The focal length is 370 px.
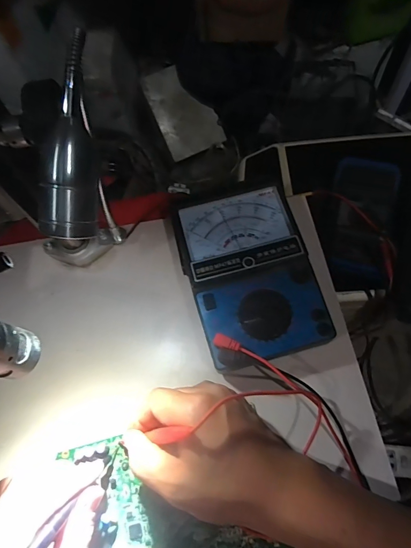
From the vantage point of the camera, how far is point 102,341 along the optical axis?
37.1cm

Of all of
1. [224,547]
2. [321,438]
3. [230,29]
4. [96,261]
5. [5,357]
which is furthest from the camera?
[230,29]

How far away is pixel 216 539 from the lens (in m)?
0.29

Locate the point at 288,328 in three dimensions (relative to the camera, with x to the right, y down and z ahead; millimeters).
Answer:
(72, 47, 314)

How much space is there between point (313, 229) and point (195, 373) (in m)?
0.20

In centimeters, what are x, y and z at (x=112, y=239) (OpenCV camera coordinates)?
(-9.8, -3.6, 38.9)

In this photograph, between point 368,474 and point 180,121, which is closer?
point 368,474

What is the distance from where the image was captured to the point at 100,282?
0.39 m

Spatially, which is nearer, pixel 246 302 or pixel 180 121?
pixel 246 302

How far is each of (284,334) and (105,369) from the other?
0.18 meters

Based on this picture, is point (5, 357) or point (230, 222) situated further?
point (230, 222)

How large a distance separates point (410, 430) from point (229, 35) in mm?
881

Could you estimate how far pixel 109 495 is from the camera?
304 mm

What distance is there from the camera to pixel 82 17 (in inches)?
31.26

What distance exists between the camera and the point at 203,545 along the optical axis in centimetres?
28.5

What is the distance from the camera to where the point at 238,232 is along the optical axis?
35.3 cm

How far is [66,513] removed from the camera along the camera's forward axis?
0.836 feet

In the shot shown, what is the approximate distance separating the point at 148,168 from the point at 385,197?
0.57 meters

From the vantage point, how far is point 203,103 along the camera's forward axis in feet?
2.82

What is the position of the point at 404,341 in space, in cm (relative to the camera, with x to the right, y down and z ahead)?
(44.0, 14.9, 79.0)

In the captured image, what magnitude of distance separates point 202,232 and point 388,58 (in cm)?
86.8

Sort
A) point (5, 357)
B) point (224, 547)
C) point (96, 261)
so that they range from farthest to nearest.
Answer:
1. point (96, 261)
2. point (224, 547)
3. point (5, 357)

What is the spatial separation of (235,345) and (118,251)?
6.97 inches
